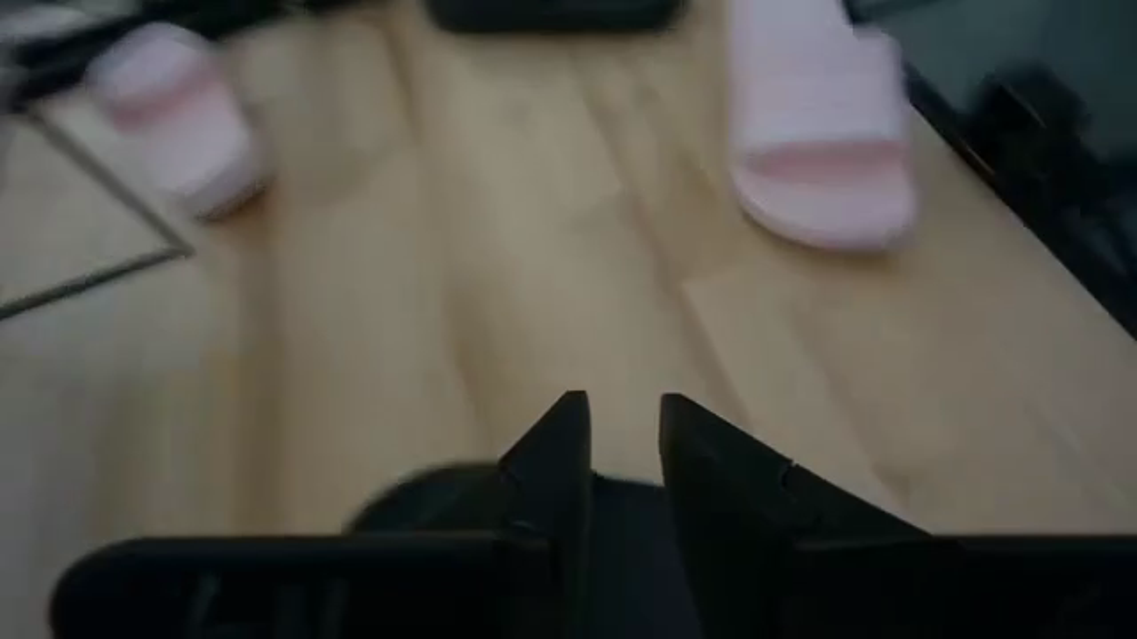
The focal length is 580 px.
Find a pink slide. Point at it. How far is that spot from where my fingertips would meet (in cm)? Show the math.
Where the fingertips would meet: at (625, 425), depth: about 11.0 cm
Pink slide: at (819, 105), depth: about 33.2 cm
Ahead = object depth - fingertip depth = 33.2 - 11.0 = 22.2 cm
Right of the fingertips: about 13.4 cm
Down from the fingertips: about -14.7 cm
Total distance = sqrt(ahead^2 + right^2 + down^2) = sqrt(22.2^2 + 13.4^2 + (-14.7)^2) = 29.8 cm
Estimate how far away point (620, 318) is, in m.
0.338
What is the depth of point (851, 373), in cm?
30.1
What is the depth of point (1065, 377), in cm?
28.4
